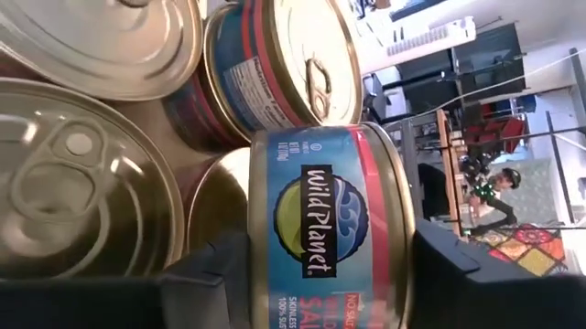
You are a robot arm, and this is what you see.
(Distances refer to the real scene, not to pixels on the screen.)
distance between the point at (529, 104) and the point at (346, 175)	522 centimeters
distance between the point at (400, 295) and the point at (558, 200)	462 centimeters
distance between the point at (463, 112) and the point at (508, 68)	54 centimeters
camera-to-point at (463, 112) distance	301 centimeters
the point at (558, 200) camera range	351 centimeters
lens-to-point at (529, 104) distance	411 centimeters
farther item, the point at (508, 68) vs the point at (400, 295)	the point at (508, 68)
